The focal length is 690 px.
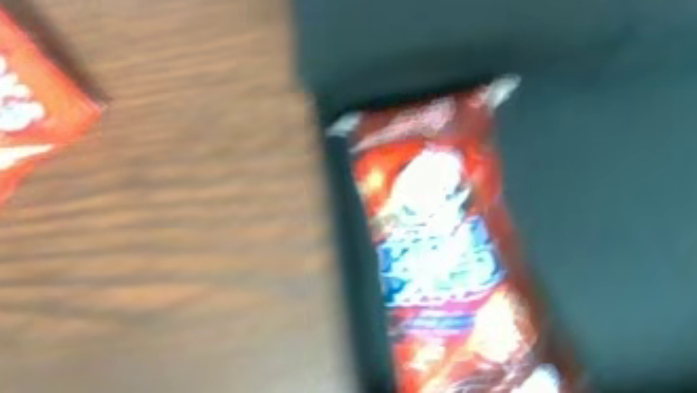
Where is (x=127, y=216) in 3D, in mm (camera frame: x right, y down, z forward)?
(-114, 10, 346)

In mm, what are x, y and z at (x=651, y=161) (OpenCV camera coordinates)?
(136, -16, 318)

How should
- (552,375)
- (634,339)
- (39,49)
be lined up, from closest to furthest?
(552,375), (634,339), (39,49)

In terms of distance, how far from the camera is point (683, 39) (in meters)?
0.283

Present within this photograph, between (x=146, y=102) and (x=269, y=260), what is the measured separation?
0.105 metres

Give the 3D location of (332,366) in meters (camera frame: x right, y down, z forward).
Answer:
(-0.008, 0.081, 0.327)

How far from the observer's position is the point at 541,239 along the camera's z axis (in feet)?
1.050

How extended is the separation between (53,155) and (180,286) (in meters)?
0.099

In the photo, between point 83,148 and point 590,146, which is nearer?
point 590,146

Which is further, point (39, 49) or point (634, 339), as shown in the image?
point (39, 49)

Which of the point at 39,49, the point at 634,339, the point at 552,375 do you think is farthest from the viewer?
the point at 39,49

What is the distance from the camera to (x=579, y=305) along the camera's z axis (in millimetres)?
315

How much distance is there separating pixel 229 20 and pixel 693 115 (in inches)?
8.91

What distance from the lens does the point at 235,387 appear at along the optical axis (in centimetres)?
33.1

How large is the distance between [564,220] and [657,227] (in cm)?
4.0

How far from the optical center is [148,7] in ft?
1.171

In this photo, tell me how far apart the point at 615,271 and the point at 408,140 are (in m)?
0.118

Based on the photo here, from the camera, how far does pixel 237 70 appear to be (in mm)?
348

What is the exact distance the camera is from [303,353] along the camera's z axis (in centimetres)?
32.9

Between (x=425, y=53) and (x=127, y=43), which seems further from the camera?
(x=127, y=43)

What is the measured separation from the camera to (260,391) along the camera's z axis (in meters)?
0.330

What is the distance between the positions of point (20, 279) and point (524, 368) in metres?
0.255

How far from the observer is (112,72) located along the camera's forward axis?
356 mm
